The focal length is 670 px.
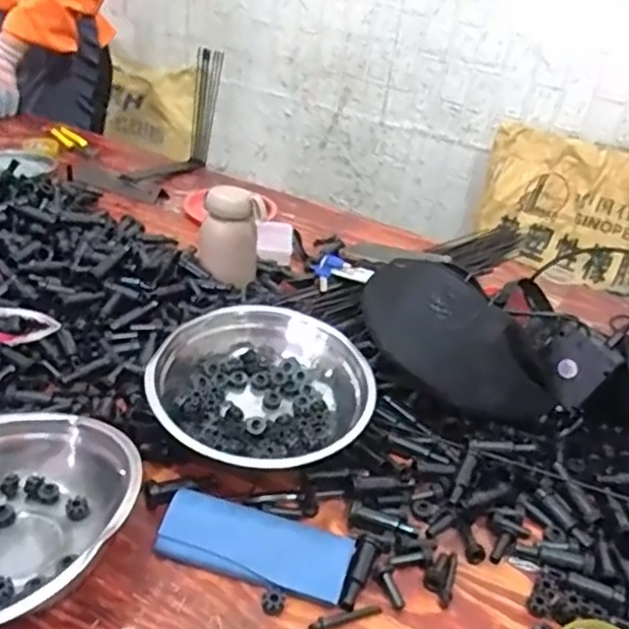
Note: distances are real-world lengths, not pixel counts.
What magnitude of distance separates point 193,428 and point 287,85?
65.81 inches

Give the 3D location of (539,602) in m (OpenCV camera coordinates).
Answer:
(0.191, 0.245, 0.572)

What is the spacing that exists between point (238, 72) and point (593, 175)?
3.904 ft

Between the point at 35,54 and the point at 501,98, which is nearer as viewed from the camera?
the point at 35,54

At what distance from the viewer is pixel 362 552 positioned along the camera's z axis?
58.6 cm

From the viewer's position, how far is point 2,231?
0.947 metres

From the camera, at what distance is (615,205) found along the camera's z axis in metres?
1.629

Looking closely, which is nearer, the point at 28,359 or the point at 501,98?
the point at 28,359

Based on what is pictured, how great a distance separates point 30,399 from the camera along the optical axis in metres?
0.700

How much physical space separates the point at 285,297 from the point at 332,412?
265mm

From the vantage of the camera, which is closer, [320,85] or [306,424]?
[306,424]

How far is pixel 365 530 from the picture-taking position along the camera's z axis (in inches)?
24.37

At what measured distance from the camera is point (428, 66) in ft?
6.244

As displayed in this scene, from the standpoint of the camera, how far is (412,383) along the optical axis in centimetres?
77.2

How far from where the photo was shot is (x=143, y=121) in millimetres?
2343

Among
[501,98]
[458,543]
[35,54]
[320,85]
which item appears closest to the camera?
[458,543]

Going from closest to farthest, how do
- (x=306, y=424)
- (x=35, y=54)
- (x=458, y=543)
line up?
1. (x=458, y=543)
2. (x=306, y=424)
3. (x=35, y=54)

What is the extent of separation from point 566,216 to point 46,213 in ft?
4.094

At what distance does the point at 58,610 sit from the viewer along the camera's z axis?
1.730ft

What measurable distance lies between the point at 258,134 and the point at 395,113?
516 millimetres

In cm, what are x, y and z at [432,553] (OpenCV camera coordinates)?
(10.6, 21.4, 60.1)

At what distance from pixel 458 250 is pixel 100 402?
2.256ft

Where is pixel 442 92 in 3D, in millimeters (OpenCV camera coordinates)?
(367, -633, 1919)
